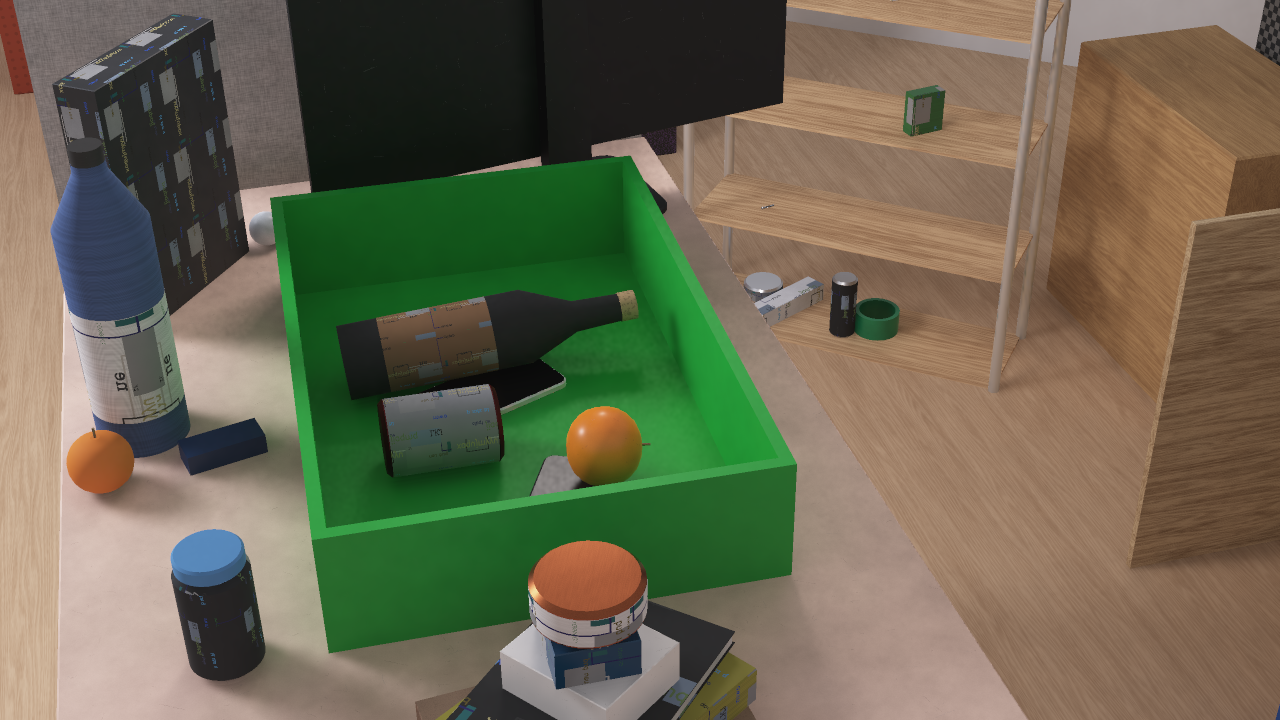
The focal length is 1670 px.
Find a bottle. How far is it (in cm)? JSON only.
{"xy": [118, 306], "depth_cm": 151.9}
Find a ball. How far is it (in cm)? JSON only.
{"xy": [262, 228], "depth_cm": 193.3}
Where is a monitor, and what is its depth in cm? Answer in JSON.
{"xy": [517, 79], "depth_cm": 192.1}
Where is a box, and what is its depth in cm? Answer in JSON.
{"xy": [166, 144], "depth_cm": 176.1}
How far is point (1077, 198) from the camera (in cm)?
346.2
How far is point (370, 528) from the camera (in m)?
1.323
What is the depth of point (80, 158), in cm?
146.7
